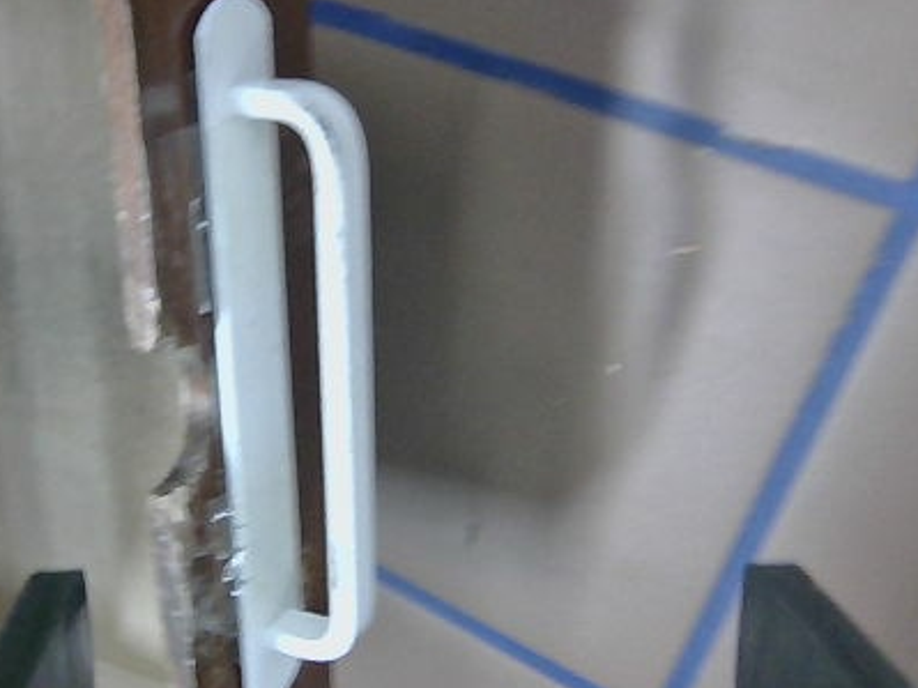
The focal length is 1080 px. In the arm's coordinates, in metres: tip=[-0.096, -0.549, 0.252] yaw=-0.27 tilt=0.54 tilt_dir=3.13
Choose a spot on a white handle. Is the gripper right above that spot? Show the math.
White handle: at (240, 95)
Going straight down, the gripper lands at: (751, 218)
Offset right in the picture ≈ -0.087 m
Offset up in the picture ≈ 0.057 m
Picture right, in the arm's axes = (cos(yaw), sin(yaw)) = (cos(-0.27), sin(-0.27)) = (0.964, -0.267)
Picture up, in the arm's axes = (-sin(yaw), cos(yaw)) = (0.267, 0.964)
Move = offset right · picture right + offset up · picture up = -0.087 · (0.964, -0.267) + 0.057 · (0.267, 0.964) = (-0.069, 0.078) m
Goal = tip + move = (-0.096, -0.549) + (-0.069, 0.078) = (-0.165, -0.471) m
Length of the move = √((-0.069)² + 0.078²) = 0.104 m
Lined up (within 0.02 m)? 0.104 ≥ 0.02, so no
